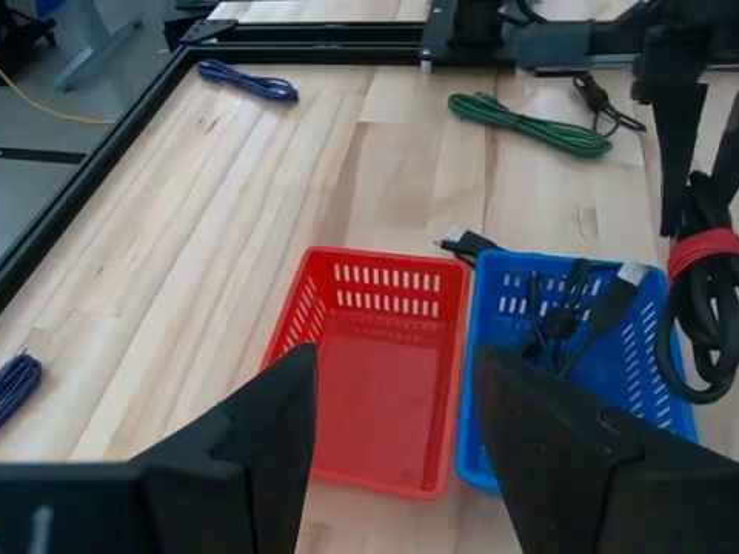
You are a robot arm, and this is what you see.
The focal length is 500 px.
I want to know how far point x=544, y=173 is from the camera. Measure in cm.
Depth: 46.3cm.
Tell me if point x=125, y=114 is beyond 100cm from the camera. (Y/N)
N.
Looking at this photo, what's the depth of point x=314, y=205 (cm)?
I'd estimate 46.1cm.
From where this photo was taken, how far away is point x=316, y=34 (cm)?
Close to 64.5cm.
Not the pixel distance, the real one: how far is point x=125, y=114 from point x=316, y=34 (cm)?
Around 26.1cm.
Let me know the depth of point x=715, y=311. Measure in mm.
Depth: 201mm.
